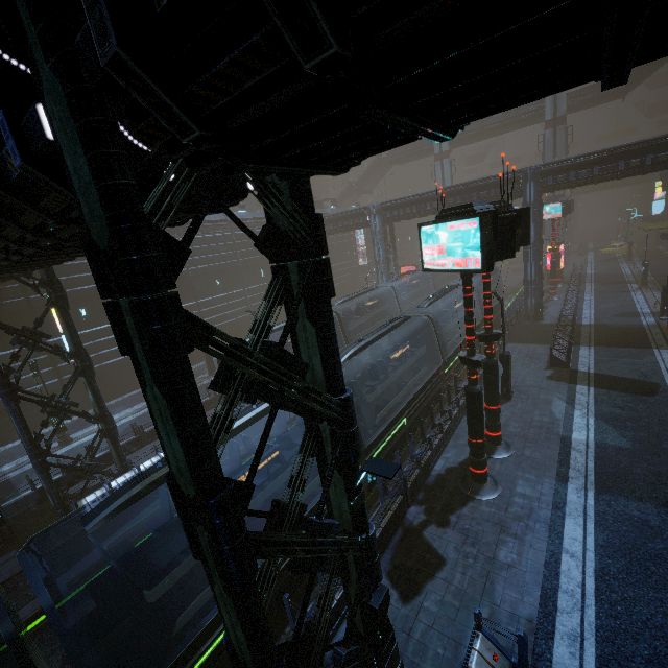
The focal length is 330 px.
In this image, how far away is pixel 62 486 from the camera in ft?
52.4

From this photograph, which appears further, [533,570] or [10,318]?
[10,318]

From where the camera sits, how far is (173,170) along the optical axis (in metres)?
4.10

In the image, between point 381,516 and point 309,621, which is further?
point 381,516

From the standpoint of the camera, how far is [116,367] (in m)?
27.1

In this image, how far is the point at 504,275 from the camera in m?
57.5

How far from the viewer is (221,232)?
115 ft

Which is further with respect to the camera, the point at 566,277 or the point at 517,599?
the point at 566,277

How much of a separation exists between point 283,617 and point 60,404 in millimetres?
11717

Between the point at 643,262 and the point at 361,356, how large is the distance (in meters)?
30.3

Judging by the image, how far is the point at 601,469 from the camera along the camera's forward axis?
11867 millimetres

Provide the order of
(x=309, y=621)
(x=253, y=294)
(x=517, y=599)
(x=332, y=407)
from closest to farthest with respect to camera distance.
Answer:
(x=332, y=407) < (x=309, y=621) < (x=517, y=599) < (x=253, y=294)

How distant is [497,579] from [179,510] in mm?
8869

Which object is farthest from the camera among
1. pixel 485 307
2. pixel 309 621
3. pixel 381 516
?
pixel 485 307

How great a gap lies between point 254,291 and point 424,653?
34.6 meters

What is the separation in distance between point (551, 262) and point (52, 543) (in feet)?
135

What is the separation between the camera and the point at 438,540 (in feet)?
33.7

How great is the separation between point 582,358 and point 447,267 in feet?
52.8

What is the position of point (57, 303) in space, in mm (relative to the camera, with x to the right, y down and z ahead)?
(-11075, -1235, 13398)

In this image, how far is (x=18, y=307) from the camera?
22328 mm

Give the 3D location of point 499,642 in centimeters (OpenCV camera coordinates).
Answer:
(375, 700, 758)

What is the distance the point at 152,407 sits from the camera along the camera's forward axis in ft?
12.8

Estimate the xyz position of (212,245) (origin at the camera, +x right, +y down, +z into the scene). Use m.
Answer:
(-12.24, -8.88, 33.62)
